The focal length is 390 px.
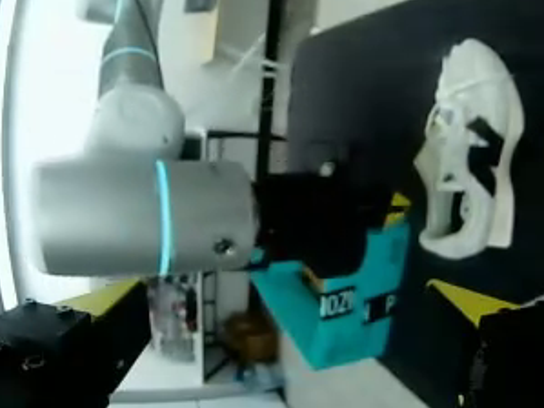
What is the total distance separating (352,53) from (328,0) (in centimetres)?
201.6

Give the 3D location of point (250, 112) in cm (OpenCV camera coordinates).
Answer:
(-19.9, -81.9, 337.0)

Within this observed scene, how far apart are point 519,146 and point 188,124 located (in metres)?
3.068

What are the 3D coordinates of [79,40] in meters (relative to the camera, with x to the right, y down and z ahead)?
(-1.670, -1.318, 2.761)

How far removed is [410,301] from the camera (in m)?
0.640

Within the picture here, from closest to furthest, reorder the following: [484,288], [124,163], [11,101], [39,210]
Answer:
1. [39,210]
2. [124,163]
3. [484,288]
4. [11,101]

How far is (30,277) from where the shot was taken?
3.207 m

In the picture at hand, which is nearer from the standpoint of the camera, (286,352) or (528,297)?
(528,297)

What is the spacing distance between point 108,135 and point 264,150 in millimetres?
3239

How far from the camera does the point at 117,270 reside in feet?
0.929

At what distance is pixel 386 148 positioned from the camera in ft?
2.295

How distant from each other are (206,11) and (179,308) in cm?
264.1

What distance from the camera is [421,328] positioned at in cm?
61.0

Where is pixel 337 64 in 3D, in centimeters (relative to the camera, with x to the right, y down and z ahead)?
(15.6, -33.0, 86.5)

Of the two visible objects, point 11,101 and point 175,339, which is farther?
point 175,339

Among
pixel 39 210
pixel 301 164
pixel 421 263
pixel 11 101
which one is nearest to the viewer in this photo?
pixel 39 210

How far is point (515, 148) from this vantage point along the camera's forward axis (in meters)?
0.421

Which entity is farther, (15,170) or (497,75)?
(15,170)

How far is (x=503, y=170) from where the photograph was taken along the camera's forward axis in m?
0.426

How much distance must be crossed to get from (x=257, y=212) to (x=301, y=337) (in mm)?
533

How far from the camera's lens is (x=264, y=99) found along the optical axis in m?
3.396

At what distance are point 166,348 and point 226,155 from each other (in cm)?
199.8

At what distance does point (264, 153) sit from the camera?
11.603ft
